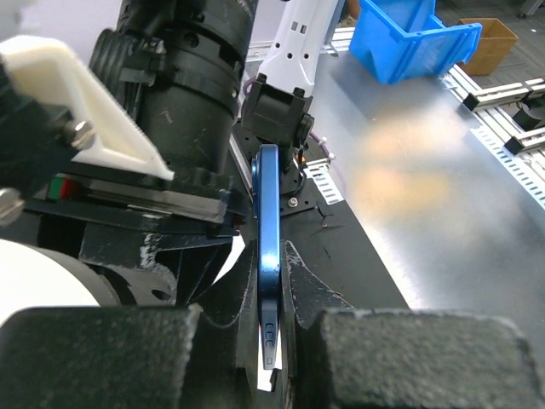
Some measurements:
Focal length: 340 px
Query: Give an estimate of the distance between the phone at (266, 221) and the spot at pixel (85, 235). (in cm)
Result: Best guess: 5.7 cm.
Query: Guess how far the phone at (266, 221) is from the lens. (in cm)
Result: Its depth is about 11.8 cm.
Query: Tell me the distance from the camera to the spot at pixel (421, 245). (in cm)
Result: 48.5 cm, roughly.
Query: Along the viewing direction, how far away is the spot at pixel (503, 36)? (in cm)
Result: I'd say 228.9 cm.
Query: What's the as-the-crow-flies distance from the spot at pixel (503, 36) to the spot at pixel (467, 192)? (in cm)
Result: Close to 243.7 cm.
Query: How much distance separates the camera from the spot at pixel (295, 262)? (in cm)
Result: I'd say 11.5 cm.
Query: Distance of the spot at pixel (467, 192) from the lens? (in cm)
Result: About 56.4 cm from the camera.
